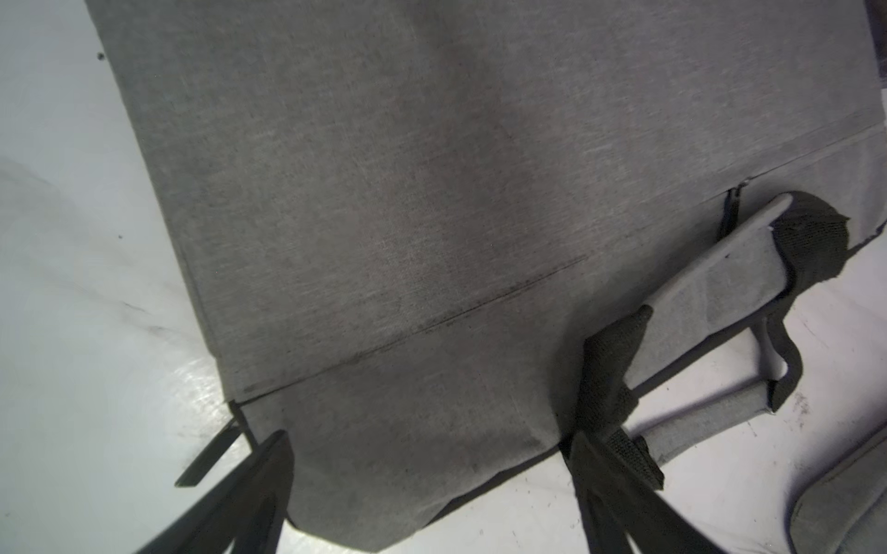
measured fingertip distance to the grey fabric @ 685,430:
0.169m
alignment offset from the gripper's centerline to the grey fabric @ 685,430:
0.143m to the right and 0.068m down
